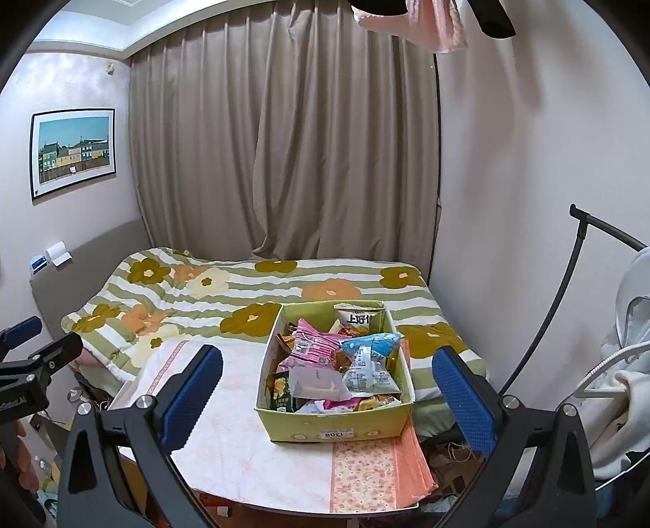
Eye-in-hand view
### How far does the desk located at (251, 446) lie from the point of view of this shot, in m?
Roughly 0.382 meters.

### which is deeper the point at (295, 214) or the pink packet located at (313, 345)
The point at (295, 214) is more distant.

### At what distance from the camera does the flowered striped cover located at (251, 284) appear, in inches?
I'd say 53.9 inches.

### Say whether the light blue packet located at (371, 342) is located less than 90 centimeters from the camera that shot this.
yes

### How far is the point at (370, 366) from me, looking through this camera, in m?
0.407 meters, roughly.

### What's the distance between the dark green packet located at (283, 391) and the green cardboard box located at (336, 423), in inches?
The distance is about 4.7 inches.

